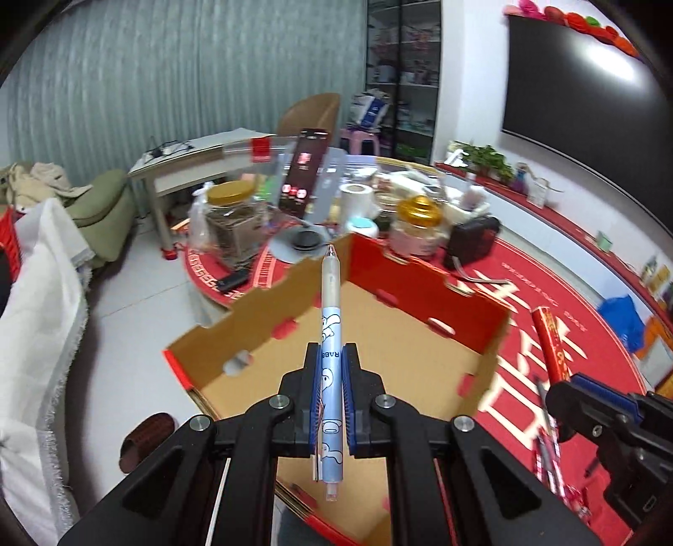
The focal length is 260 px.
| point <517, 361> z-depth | 296mm |
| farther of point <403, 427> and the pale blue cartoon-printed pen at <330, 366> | the pale blue cartoon-printed pen at <330, 366> |
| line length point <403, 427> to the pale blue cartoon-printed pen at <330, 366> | 53mm |
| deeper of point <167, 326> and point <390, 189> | point <167, 326> |
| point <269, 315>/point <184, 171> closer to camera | point <269, 315> |
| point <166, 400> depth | 659mm |
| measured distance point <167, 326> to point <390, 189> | 946mm |
